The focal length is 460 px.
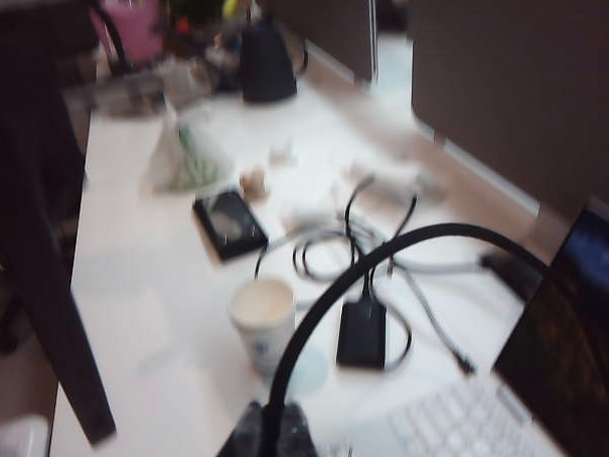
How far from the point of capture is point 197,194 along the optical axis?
0.859m

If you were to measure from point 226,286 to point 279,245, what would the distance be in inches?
4.45

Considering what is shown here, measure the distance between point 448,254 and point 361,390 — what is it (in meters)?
0.256

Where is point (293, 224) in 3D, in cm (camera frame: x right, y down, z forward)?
(-1.8, -0.6, 75.9)

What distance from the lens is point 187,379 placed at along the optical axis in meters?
0.534

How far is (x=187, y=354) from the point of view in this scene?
0.564 metres

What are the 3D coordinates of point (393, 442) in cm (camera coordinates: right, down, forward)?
(8.5, 20.6, 44.1)

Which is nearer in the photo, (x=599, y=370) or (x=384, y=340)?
(x=599, y=370)

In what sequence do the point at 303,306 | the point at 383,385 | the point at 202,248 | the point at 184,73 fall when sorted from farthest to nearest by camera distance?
the point at 184,73, the point at 202,248, the point at 303,306, the point at 383,385

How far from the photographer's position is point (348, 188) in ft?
2.632

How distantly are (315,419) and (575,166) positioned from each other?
457mm

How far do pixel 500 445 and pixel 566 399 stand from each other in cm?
7.3

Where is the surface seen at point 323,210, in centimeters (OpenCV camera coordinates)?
(3.1, -2.9, 74.7)

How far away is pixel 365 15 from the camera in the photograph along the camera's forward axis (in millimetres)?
807

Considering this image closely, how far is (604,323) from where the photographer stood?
0.384 meters

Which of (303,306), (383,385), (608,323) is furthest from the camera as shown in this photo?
(303,306)

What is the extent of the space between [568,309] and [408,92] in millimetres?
858

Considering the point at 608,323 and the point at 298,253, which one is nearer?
the point at 608,323

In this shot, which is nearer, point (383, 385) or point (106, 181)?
point (383, 385)

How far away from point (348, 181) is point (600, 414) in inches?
20.88

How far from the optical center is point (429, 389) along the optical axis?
19.18 inches

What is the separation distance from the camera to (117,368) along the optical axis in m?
0.560

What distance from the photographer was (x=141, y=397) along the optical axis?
1.719 ft
